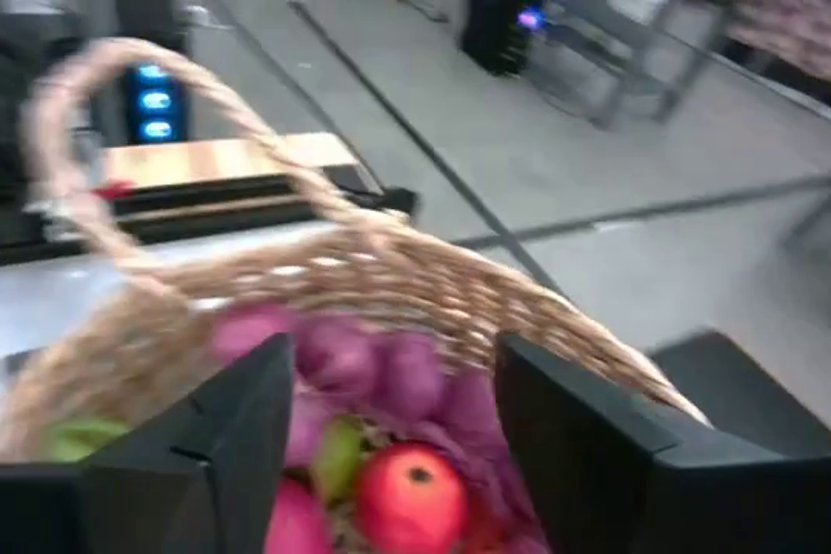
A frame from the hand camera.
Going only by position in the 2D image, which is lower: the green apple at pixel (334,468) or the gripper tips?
the green apple at pixel (334,468)
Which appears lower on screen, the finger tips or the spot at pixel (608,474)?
the spot at pixel (608,474)
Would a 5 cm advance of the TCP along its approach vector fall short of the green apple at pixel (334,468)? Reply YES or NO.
YES
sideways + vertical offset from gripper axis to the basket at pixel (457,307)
4.9 cm to the right / 6.8 cm down
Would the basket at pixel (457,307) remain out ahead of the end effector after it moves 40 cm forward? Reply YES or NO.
NO
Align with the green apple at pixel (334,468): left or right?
left
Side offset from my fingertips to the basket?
4.9 cm to the right
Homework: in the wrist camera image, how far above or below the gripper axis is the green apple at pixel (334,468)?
13.5 cm down
